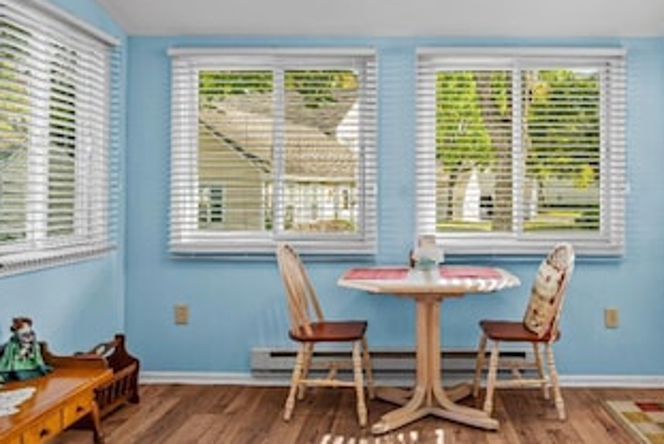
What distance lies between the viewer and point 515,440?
3.07 m

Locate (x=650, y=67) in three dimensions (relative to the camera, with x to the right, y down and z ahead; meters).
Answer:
(2.04, -0.99, 3.80)

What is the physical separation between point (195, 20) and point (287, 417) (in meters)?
2.39

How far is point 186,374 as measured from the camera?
4.21m

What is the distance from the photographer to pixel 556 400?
3359 millimetres

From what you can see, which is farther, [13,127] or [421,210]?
[421,210]

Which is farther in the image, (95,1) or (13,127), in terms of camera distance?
(95,1)

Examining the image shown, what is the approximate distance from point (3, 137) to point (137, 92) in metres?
1.21

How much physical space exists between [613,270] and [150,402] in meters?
2.90

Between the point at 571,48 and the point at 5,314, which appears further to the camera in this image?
the point at 571,48

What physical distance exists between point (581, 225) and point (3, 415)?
3204 millimetres

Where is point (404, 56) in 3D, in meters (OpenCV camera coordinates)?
(0.47, -1.06, 3.97)

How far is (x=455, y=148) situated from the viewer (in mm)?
4022

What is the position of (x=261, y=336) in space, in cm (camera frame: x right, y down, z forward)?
(-42, 71, 412)

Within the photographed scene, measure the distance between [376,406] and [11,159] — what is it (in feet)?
7.41

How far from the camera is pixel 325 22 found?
12.6 feet

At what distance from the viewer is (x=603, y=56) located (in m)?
3.79

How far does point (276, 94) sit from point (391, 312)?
1.59 m

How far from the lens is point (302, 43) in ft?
13.3

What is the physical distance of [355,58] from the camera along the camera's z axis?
404cm

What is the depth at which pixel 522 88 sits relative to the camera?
3954mm
